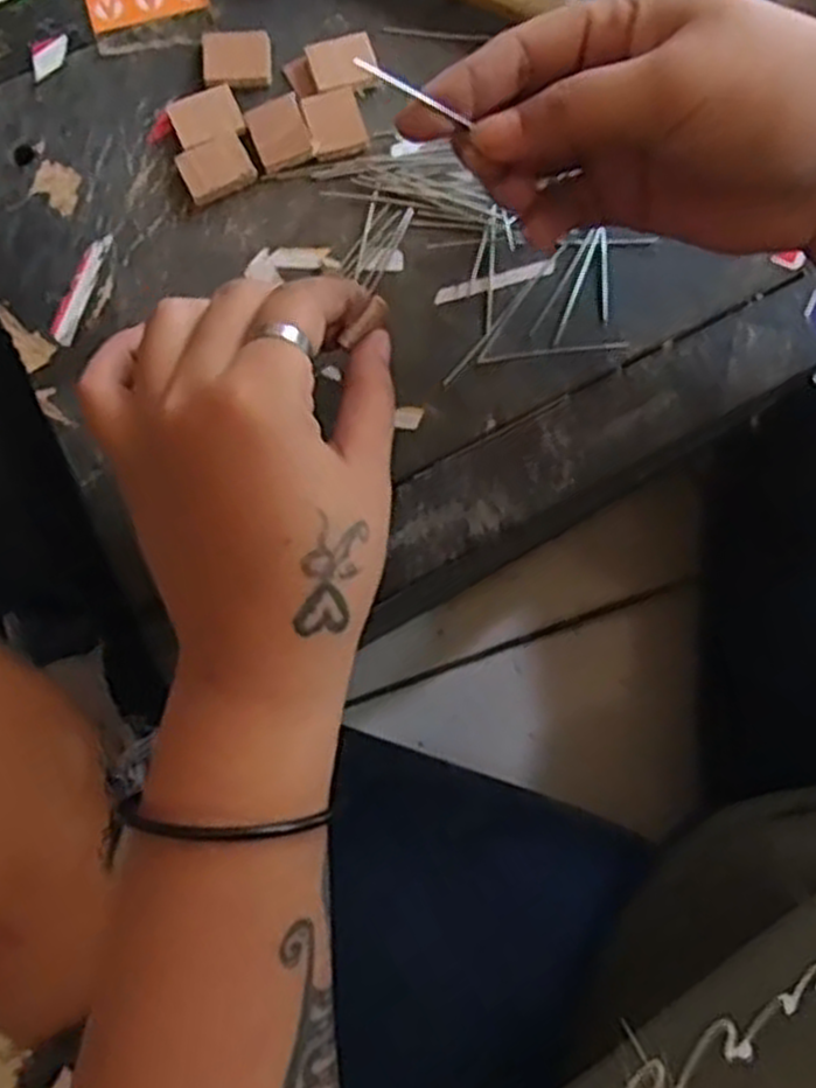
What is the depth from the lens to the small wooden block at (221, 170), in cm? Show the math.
Edge pixels: (183, 184), (247, 151)
Actual size across the line of sight ≈ 2.6 cm
Size in the image = √((247 - 183)² + (184 - 151)²) = 72 px
Focal length ≈ 930 px
Distance from the camera = focal length · actual size / size in the image = 930 · 2.6 / 72 = 33.6 cm
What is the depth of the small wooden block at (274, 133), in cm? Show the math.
Edge pixels: (266, 101), (291, 168)
Actual size across the line of sight ≈ 2.6 cm
Size in the image = √((291 - 266)² + (168 - 101)²) = 72 px
Distance from the camera = focal length · actual size / size in the image = 930 · 2.6 / 72 = 33.6 cm
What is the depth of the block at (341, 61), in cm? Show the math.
Edge pixels: (310, 75), (376, 56)
Actual size across the line of sight ≈ 2.6 cm
Size in the image = √((376 - 310)² + (75 - 56)²) = 69 px
Distance from the camera = focal length · actual size / size in the image = 930 · 2.6 / 69 = 35.0 cm
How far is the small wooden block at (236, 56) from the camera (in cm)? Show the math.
Edge pixels: (201, 60), (272, 60)
Actual size across the line of sight ≈ 2.7 cm
Size in the image = 272 - 201 = 71 px
Distance from the camera = focal length · actual size / size in the image = 930 · 2.7 / 71 = 35.4 cm
